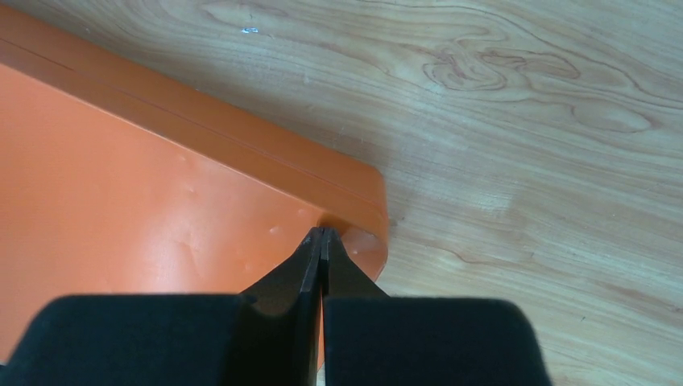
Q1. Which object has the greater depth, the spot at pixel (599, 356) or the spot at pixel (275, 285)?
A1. The spot at pixel (599, 356).

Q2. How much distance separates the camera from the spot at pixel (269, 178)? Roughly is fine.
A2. Approximately 15 centimeters.

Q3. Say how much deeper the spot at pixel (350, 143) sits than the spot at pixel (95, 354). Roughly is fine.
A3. Approximately 18 centimeters.

